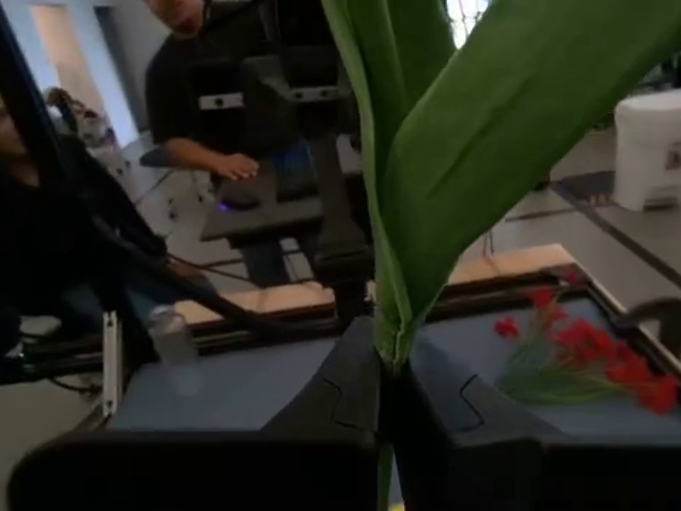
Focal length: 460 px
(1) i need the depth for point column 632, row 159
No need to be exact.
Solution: 2.68 meters.
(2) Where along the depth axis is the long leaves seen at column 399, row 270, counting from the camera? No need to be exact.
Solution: 0.09 meters.
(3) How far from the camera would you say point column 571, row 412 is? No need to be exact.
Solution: 0.53 meters.
